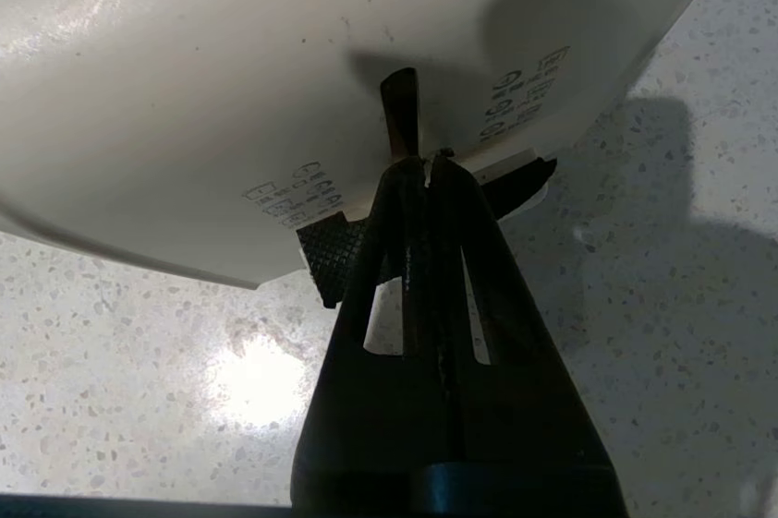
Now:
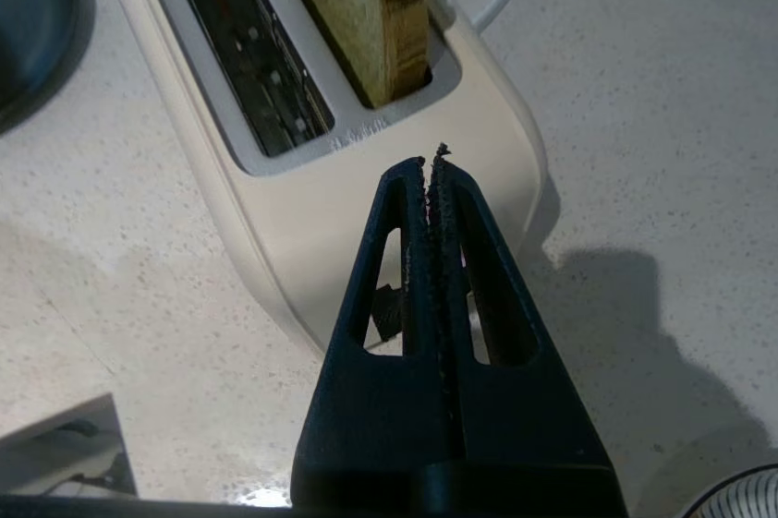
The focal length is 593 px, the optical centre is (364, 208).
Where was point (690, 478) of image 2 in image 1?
out of view
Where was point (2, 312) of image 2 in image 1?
out of view
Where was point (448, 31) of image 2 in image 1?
out of view
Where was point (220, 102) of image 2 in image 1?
out of view
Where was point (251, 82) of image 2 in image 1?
out of view
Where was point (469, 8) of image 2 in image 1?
out of view
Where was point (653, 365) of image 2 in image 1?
out of view
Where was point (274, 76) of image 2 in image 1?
out of view
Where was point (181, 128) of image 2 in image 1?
out of view
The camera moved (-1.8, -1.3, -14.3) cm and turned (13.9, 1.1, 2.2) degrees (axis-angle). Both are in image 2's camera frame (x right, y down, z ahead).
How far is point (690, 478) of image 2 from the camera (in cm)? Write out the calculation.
Match in image 1: out of view, so can't triangulate
Depth ≈ 32.1 cm
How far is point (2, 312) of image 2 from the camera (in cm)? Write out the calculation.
Match in image 1: out of view, so can't triangulate
Depth ≈ 36.6 cm
